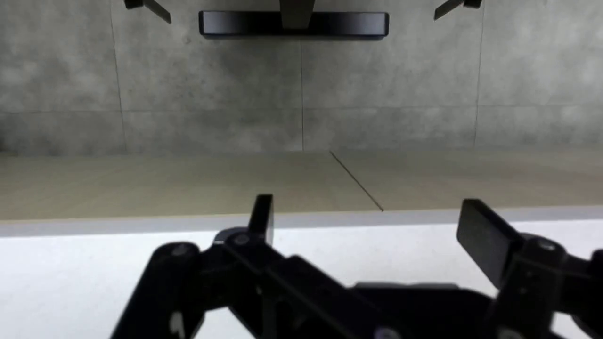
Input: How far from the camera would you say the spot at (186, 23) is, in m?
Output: 1.195 m
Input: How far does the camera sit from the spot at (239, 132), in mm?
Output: 1260 mm
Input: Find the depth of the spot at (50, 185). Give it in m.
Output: 0.604 m
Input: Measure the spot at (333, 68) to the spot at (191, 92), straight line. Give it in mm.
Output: 513 mm
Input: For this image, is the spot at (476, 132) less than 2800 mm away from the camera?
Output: yep
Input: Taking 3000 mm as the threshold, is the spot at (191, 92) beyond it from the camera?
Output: nope
